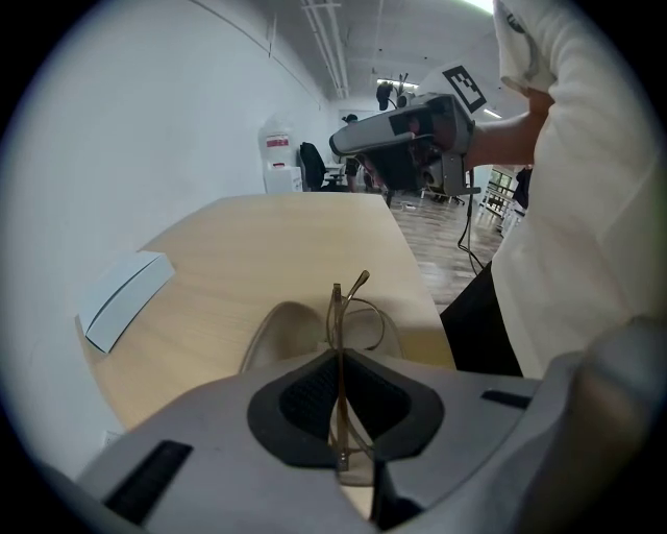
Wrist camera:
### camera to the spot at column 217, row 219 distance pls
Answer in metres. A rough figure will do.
0.54 metres.

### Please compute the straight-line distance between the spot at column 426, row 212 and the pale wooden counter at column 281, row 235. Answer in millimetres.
3124 millimetres.

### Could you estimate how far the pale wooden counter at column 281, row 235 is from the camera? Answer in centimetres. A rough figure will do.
42 centimetres.

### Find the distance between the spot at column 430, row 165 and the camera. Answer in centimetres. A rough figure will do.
13 centimetres.

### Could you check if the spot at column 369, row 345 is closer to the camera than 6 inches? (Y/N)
N.

